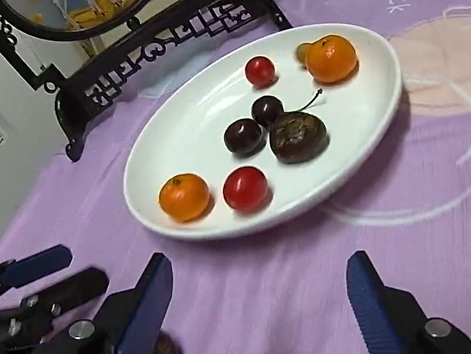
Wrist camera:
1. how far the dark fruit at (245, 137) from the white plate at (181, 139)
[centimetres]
10.8cm
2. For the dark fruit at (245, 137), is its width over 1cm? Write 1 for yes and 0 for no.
1
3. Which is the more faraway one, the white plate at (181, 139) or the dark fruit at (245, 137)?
the white plate
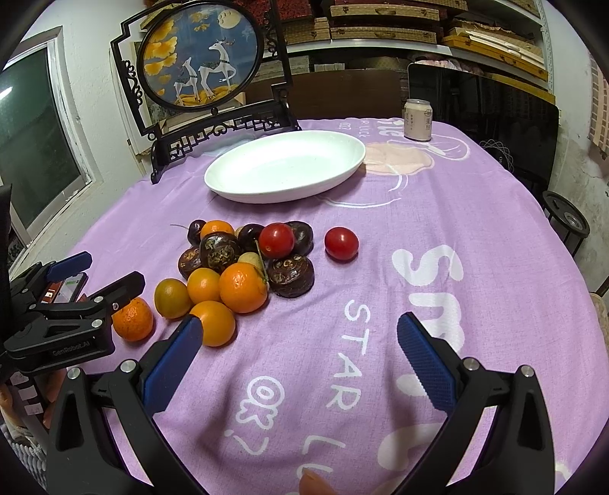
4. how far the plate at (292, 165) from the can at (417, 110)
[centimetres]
29.7cm
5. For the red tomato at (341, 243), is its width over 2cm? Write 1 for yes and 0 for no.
1
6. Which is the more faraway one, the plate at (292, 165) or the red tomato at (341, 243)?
the plate
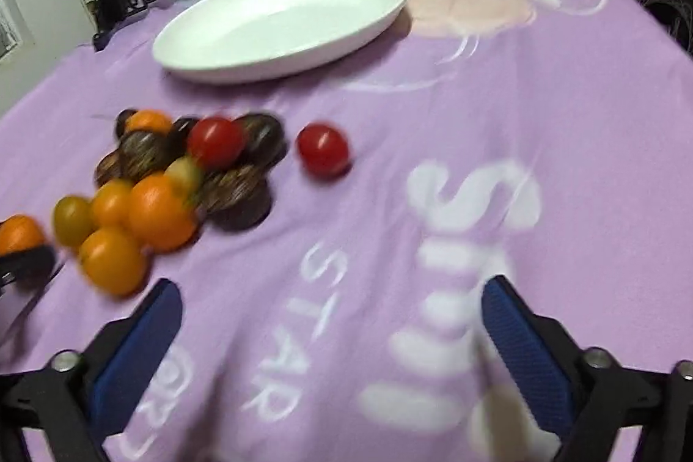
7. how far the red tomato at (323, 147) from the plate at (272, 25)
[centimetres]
23.3cm
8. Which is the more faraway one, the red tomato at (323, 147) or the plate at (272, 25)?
the plate
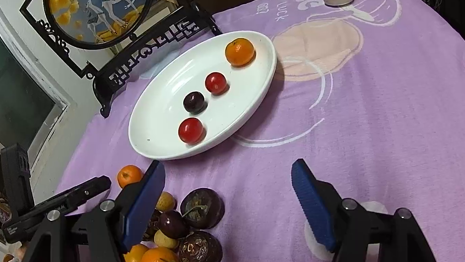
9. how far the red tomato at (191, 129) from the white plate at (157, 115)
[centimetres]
13.2cm
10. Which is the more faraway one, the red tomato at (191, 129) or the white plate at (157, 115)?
the white plate
